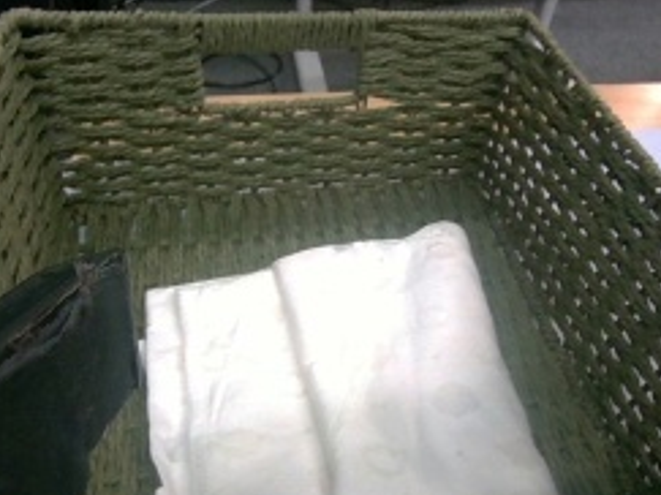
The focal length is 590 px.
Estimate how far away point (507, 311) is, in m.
0.32
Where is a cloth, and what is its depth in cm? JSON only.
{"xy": [349, 463], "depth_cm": 23.4}
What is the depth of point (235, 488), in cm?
22.6
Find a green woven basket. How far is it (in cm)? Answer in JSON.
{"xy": [102, 161], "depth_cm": 31.7}
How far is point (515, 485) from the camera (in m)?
0.23
